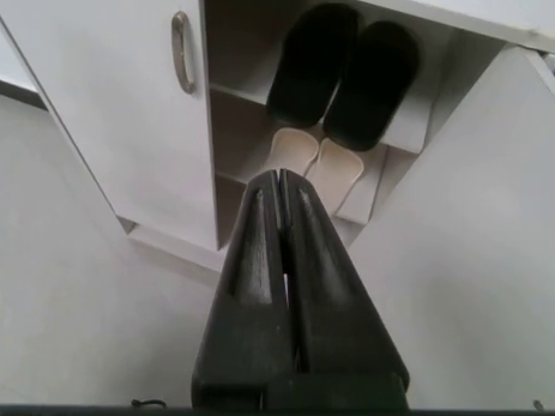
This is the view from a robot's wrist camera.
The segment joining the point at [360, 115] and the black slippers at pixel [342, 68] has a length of eight centimetres.
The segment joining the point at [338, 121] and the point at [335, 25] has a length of fourteen centimetres.
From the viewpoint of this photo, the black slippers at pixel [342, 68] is fifty-four centimetres away.
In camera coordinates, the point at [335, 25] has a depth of fifty-five centimetres.
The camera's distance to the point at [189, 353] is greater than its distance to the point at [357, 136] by thirty-four centimetres.
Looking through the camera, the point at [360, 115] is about fifty-one centimetres away.
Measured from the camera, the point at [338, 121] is fifty-two centimetres away.
